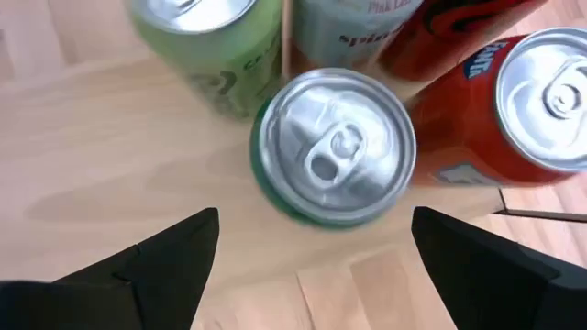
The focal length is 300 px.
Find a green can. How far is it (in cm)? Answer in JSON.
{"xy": [215, 37], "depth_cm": 11.5}
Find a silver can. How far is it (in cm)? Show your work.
Location: (333, 143)
Edges: (276, 96), (398, 197)
Size in pixels = √((398 − 276)² + (197 − 96)²) = 158 px
Real size ≈ 5.4 cm
Distance = focal length × real size / size in pixels = 300 × 5.4 / 158 = 10.3 cm
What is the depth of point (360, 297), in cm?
26.4
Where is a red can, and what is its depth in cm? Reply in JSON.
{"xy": [498, 115], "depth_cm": 10.9}
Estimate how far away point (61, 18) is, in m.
0.277
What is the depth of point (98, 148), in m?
0.233
